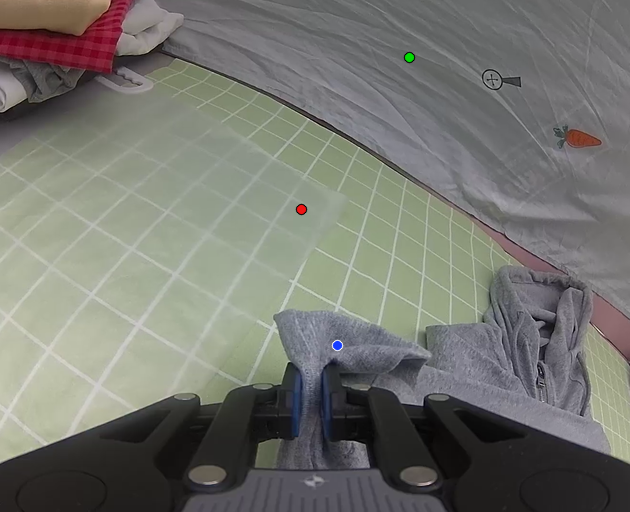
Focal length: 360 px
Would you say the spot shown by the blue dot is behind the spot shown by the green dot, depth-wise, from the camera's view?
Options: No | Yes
No

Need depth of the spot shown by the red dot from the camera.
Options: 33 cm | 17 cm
33 cm

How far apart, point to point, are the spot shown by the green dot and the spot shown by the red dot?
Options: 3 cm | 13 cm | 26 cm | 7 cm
26 cm

